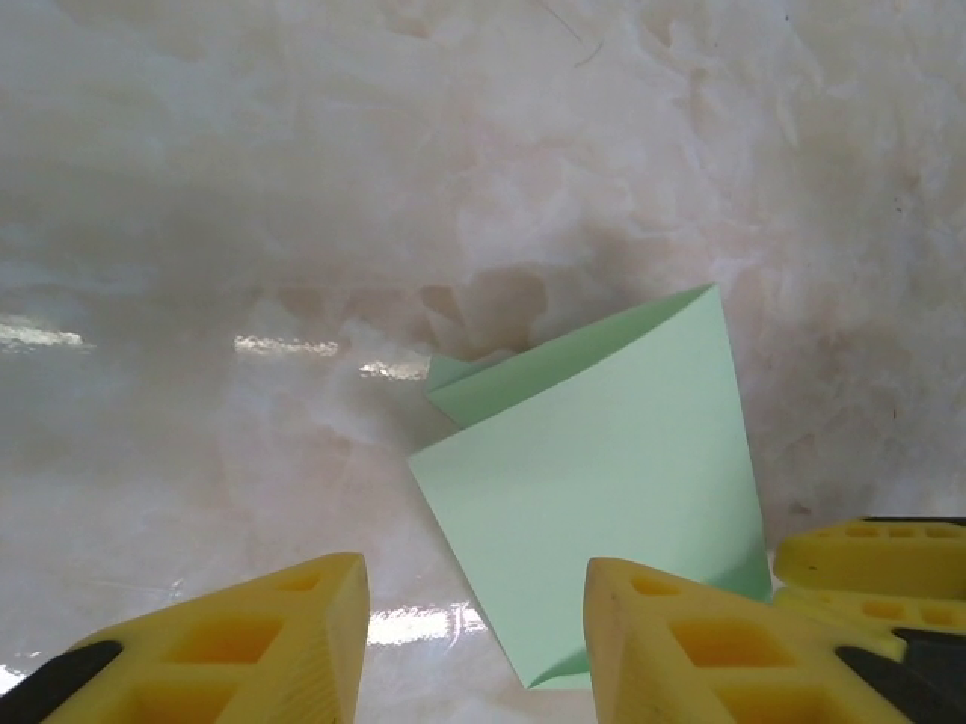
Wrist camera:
The along-axis distance from the fingertips to the paper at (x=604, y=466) works out to 2.3 in.
Compared with the jaws, the paper is off to the right.
